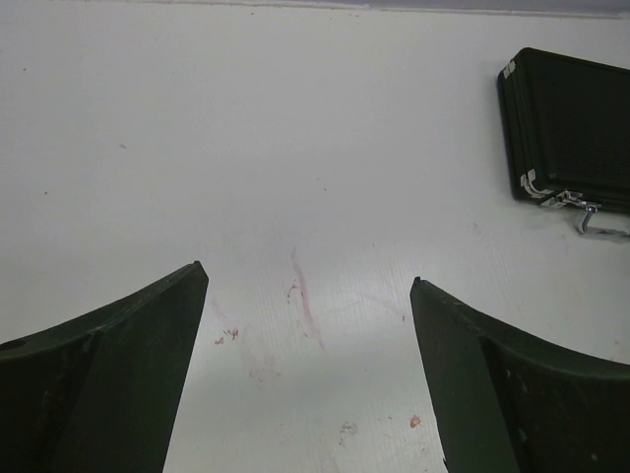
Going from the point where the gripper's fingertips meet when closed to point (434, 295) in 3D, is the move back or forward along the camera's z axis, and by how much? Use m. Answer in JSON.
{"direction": "back", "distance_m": 0.026}

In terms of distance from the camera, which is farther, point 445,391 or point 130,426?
point 445,391

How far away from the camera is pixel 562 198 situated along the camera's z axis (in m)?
0.489

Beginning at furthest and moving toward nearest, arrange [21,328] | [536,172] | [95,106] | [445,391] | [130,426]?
[536,172] → [95,106] → [21,328] → [445,391] → [130,426]

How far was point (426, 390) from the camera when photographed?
41.3 centimetres

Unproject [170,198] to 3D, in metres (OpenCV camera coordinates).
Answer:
(-0.157, -0.046, 0.411)

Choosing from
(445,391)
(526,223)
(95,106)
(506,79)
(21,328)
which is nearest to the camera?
(445,391)

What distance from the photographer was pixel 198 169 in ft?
1.400

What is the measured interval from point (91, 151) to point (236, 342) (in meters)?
0.255

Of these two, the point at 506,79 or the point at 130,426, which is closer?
the point at 130,426

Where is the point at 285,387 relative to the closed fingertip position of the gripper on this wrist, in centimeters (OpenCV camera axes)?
(-2.5, 12.7, 23.3)

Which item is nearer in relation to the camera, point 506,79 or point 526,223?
point 526,223

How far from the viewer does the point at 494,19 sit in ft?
2.002

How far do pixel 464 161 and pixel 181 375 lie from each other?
48.0 centimetres

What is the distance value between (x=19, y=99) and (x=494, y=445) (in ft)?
1.701

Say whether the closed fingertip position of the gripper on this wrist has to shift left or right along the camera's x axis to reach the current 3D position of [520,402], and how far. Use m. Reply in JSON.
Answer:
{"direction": "right", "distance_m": 0.045}

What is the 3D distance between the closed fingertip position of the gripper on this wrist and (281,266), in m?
0.270

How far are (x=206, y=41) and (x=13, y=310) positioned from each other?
14.37 inches

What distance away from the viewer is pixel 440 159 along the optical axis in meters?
0.506

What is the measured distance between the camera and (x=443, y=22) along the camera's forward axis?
22.87 inches

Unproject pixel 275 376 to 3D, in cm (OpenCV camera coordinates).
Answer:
(-4.2, 13.5, 38.3)

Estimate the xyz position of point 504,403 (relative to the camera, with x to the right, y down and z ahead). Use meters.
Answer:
(0.038, 0.033, 0.078)

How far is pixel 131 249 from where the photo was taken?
1.269ft

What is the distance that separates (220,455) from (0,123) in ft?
1.311

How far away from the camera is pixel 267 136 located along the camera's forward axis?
1.502ft

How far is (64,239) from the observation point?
0.375 m

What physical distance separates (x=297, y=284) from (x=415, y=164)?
8.73 inches
